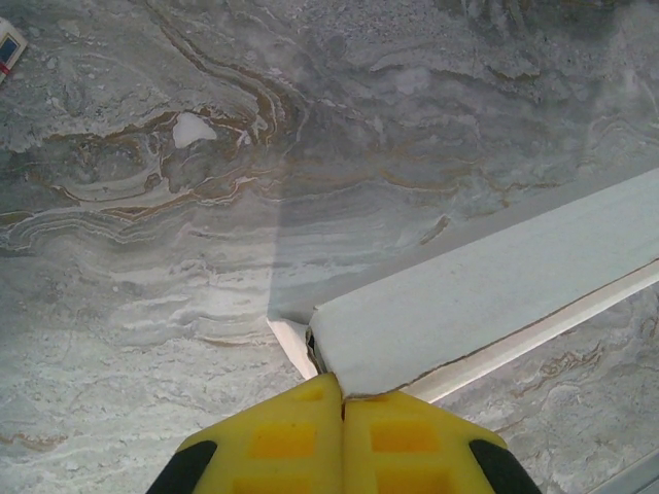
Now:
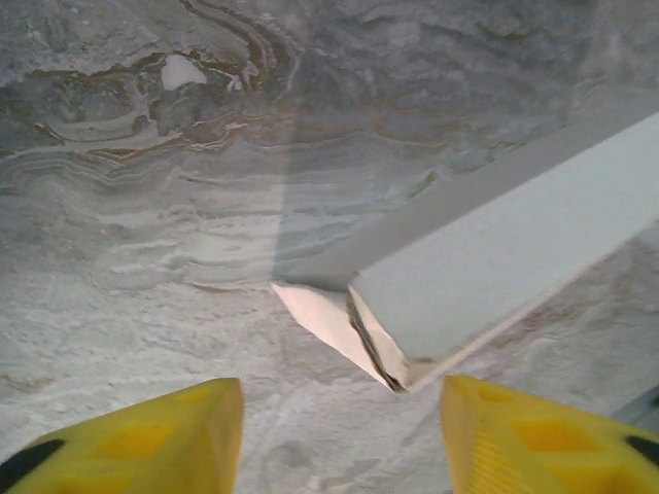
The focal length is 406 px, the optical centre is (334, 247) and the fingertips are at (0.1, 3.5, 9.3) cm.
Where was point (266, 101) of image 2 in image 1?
[275, 154]
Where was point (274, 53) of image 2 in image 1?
[283, 106]
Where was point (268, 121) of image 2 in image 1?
[277, 174]
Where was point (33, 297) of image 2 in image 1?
[47, 356]
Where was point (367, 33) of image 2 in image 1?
[375, 82]
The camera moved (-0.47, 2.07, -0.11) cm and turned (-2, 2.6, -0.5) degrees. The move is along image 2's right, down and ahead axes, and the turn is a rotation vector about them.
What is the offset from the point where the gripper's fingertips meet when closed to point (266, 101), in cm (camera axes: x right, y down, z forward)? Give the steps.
Match in image 1: (275, 154)
Lens distortion: small
Without the rotation = (275, 154) rotated by (2, -2.6, 0.5) degrees = (256, 138)
Shift in y = 138 − 101 = 37 px
Pixels from centre = 138 − 247 = -109 px
Depth = (focal length × move down − pixels from centre × move ahead) / shift = (406 × 2.07 − (-109) × (-0.11)) / 37 = (840.42 − 11.99) / 37 = 828.43 / 37 = 22.4 cm
Right of the camera = (x − centre x) × depth / focal length = (266 − 334) × 22.4 / 406 = -3.8 cm
Down from the camera = (y − centre y) × depth / focal length = (101 − 247) × 22.4 / 406 = -8.1 cm
Offset = (right, down, depth) − fingertips = (-3.8, -8.1, 22.4) − (0.1, 3.5, 9.3) = (-3.9, -11.6, 13.1) cm
Is that point where the fingertips would close? no
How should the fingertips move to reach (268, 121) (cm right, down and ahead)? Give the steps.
Match in image 1: (277, 174)
Lens distortion: small
Without the rotation = (277, 174) rotated by (2, -2.6, 0.5) degrees = (258, 158)
Shift in y = 158 − 121 = 37 px
Pixels from centre = 158 − 247 = -89 px
Depth = (focal length × move down − pixels from centre × move ahead) / shift = (406 × 2.07 − (-89) × (-0.11)) / 37 = (840.42 − 9.79) / 37 = 830.63 / 37 = 22.4 cm
Right of the camera = (x − centre x) × depth / focal length = (268 − 334) × 22.4 / 406 = -3.6 cm
Down from the camera = (y − centre y) × depth / focal length = (121 − 247) × 22.4 / 406 = -7.0 cm
Offset = (right, down, depth) − fingertips = (-3.6, -7.0, 22.4) − (0.1, 3.5, 9.3) = (-3.7, -10.5, 13.1) cm
Is that point where the fingertips would close? no
